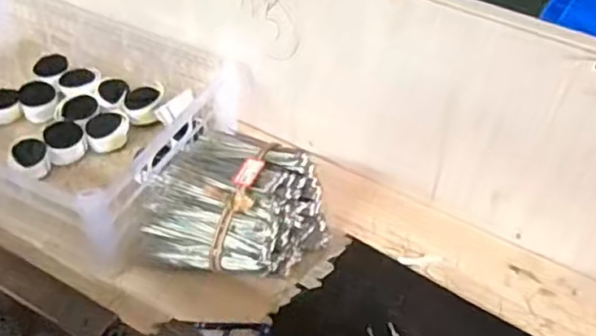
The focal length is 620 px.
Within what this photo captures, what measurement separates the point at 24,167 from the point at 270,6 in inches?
13.34

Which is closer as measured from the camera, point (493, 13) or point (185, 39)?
point (493, 13)

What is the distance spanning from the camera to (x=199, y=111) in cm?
72.7

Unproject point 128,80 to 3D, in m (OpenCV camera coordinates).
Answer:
(-0.224, -0.115, 0.822)

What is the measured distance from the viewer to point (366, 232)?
2.336 feet

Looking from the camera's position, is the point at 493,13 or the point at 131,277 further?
the point at 131,277

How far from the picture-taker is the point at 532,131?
0.61 meters

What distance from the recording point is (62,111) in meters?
0.80

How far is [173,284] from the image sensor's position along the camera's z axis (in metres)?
0.66

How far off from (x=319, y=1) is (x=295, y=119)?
0.18 metres

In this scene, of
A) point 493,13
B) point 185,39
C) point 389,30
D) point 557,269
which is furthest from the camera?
point 185,39

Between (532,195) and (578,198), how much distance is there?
0.04 metres

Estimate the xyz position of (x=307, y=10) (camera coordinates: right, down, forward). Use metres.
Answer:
(0.010, -0.165, 0.654)

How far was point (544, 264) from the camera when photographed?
69.4 cm

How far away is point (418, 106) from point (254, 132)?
0.25 m

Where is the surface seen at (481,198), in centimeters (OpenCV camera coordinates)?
(20.5, 3.4, 69.3)

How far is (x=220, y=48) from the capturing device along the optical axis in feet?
2.45

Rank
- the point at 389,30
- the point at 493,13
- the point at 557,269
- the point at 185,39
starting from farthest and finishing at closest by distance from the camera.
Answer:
the point at 185,39
the point at 557,269
the point at 389,30
the point at 493,13

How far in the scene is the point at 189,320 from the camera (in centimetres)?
62.8

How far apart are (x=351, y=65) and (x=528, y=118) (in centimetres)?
19.4

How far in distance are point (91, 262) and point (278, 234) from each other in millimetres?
214

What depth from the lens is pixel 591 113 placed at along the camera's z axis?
0.56 m

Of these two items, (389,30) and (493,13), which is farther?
(389,30)
